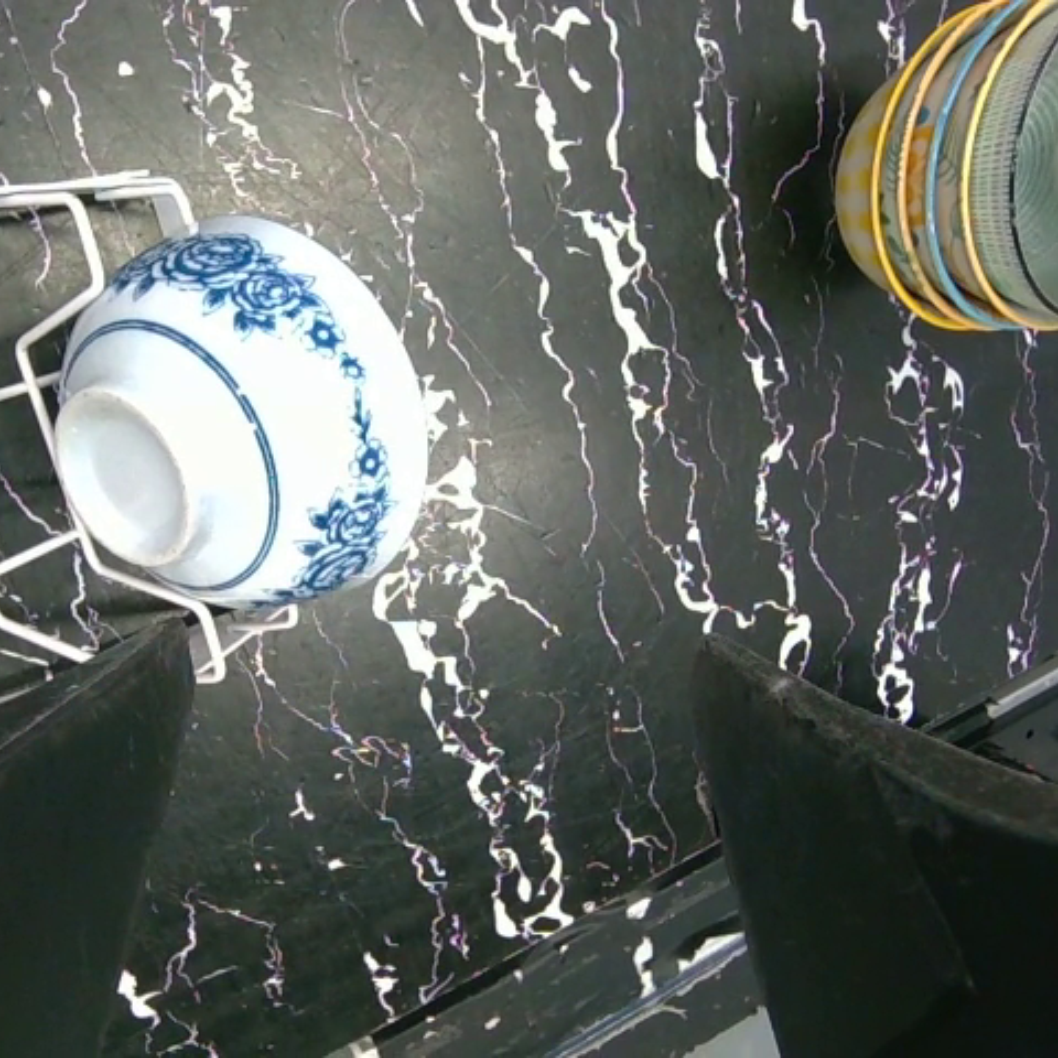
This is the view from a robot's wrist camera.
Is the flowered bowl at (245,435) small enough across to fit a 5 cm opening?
no

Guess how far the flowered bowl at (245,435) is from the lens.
20.8 cm

